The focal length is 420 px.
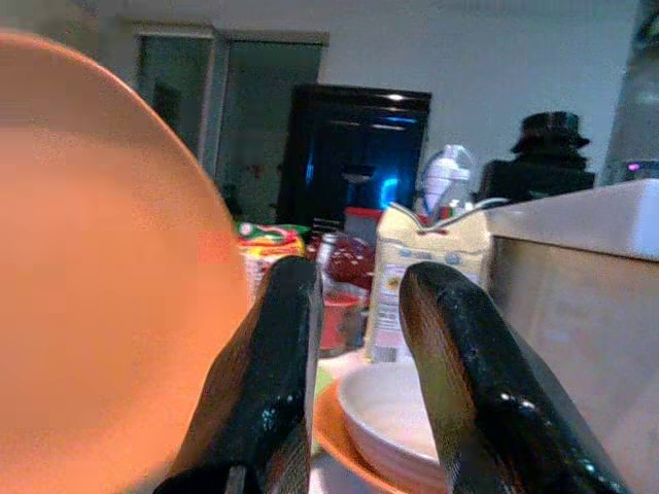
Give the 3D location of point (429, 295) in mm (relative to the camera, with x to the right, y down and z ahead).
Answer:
(20, 10, 80)

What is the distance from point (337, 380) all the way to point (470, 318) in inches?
11.18

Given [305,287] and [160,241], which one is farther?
[160,241]

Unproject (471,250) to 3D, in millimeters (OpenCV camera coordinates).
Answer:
(191, 12, 550)

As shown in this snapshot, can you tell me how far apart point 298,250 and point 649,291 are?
1.787 feet

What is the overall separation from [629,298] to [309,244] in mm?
567

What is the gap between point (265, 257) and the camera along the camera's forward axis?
2.346ft

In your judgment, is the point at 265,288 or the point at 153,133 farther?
the point at 153,133

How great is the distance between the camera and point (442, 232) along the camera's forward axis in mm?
603

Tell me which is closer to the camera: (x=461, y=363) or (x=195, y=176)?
(x=461, y=363)

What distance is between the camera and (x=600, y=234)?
0.249 meters

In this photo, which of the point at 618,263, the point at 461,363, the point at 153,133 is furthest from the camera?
the point at 618,263

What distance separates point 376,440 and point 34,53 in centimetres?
27.1

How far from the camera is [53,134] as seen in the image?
7.85 inches

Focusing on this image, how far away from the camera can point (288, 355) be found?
0.202 ft

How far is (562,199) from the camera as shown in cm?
32.1

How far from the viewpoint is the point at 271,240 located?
2.491 ft

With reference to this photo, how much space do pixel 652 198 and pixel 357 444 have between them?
218 mm

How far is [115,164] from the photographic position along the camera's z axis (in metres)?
0.217

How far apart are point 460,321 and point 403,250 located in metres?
0.505

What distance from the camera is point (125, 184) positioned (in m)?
0.220

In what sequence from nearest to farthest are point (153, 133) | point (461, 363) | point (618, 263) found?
point (461, 363), point (153, 133), point (618, 263)

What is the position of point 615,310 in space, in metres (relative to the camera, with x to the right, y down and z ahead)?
(0.190, 0.045, 0.272)
